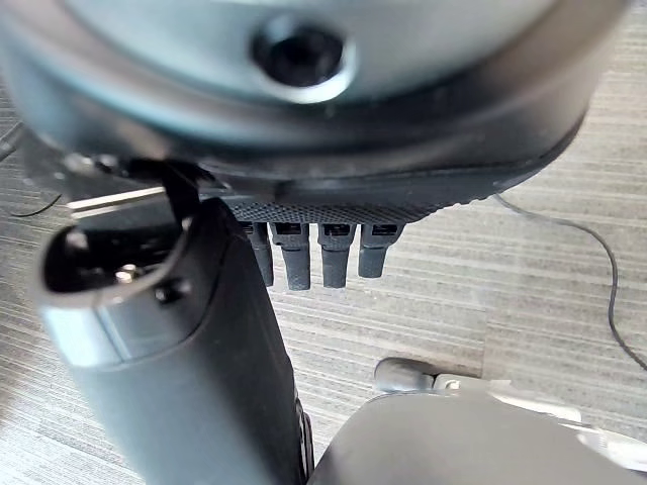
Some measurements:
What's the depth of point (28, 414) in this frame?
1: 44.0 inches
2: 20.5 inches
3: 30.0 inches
3
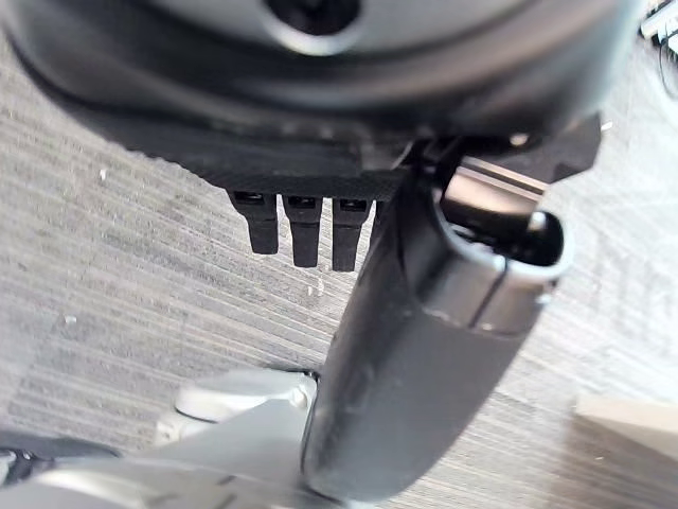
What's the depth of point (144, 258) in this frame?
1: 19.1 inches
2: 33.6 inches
1
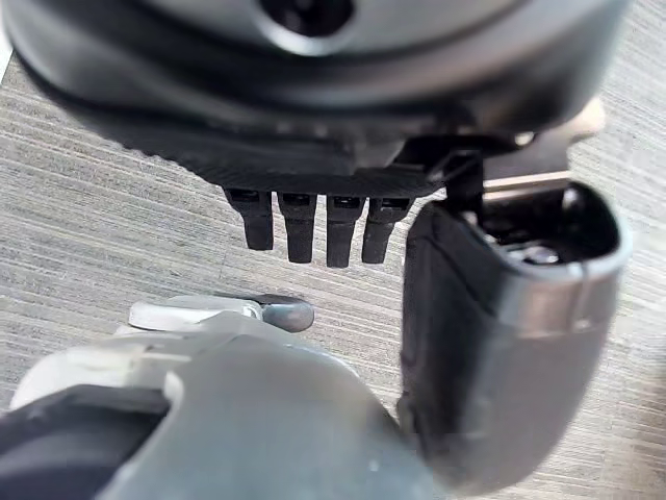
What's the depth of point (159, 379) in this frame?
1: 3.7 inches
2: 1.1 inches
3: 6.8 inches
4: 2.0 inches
1
